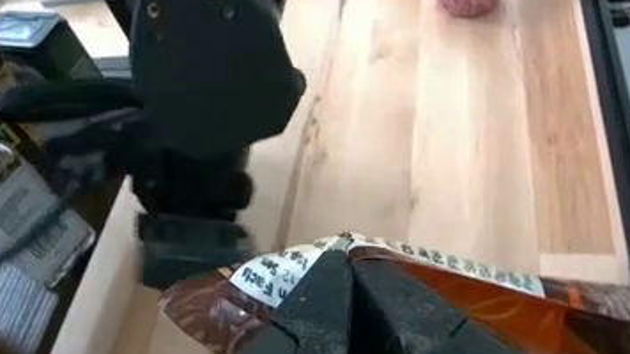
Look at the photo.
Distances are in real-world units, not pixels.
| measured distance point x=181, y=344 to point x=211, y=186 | 16 cm |
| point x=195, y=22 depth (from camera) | 20 cm |
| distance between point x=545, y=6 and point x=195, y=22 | 43 cm |
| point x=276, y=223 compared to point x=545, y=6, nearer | point x=276, y=223 |
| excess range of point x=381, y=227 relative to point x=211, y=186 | 12 cm |
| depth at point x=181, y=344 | 40 cm |
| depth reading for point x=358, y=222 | 43 cm |
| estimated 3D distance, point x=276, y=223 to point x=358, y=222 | 6 cm |
